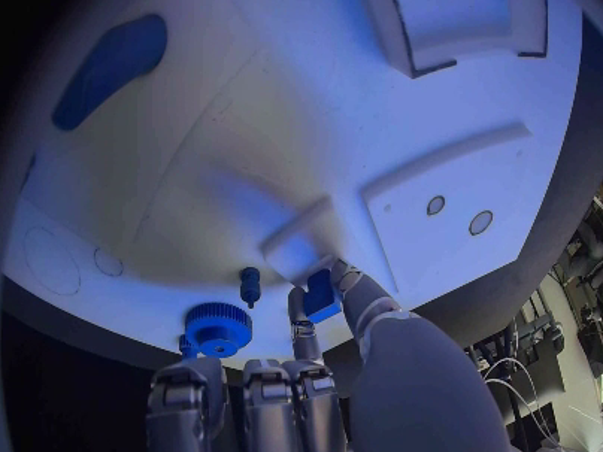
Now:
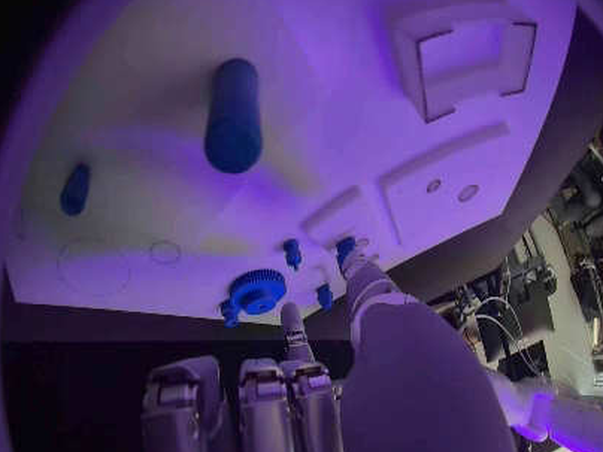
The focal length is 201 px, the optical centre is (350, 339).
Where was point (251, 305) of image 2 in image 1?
[206, 344]
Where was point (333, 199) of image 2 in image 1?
[299, 214]
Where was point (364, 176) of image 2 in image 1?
[340, 183]
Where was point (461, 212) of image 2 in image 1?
[472, 251]
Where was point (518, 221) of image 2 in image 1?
[532, 271]
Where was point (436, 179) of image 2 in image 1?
[439, 195]
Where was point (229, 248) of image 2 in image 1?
[175, 268]
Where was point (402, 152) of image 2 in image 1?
[390, 151]
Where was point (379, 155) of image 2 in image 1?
[358, 152]
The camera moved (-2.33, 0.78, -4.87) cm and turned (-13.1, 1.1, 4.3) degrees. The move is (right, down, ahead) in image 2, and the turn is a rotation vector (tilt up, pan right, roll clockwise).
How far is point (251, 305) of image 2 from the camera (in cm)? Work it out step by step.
Match in image 1: (206, 344)
Lens distortion: too large to triangulate
Estimated depth ≈ 19.0 cm
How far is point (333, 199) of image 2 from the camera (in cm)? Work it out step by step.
Match in image 1: (299, 214)
Lens distortion: too large to triangulate
Estimated depth ≈ 13.6 cm
